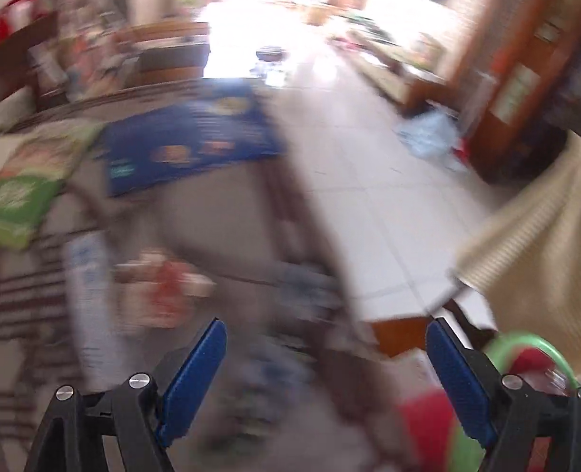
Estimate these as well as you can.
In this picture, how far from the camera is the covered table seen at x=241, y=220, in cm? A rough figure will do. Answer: 33 cm.
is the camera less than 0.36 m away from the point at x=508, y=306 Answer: No.
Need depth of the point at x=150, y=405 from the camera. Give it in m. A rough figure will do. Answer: 0.07 m.
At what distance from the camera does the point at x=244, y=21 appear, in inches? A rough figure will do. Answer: 129 in.
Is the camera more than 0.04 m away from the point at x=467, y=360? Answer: Yes.
